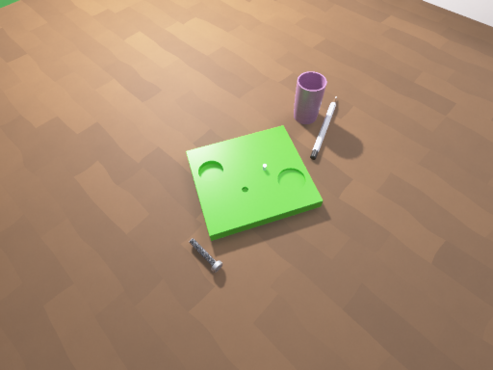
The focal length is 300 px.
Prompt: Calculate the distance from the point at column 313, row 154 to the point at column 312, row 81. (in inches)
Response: 5 in.

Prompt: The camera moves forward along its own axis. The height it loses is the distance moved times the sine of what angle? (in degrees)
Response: 58 deg.

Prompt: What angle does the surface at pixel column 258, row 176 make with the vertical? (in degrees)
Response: 90 deg.

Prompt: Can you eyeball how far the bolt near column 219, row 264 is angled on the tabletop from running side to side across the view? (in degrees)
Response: 45 deg.

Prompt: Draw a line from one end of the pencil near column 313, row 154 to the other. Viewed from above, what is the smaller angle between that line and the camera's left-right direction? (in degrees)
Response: 67 deg.

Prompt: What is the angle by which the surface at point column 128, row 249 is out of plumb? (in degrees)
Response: 90 deg.

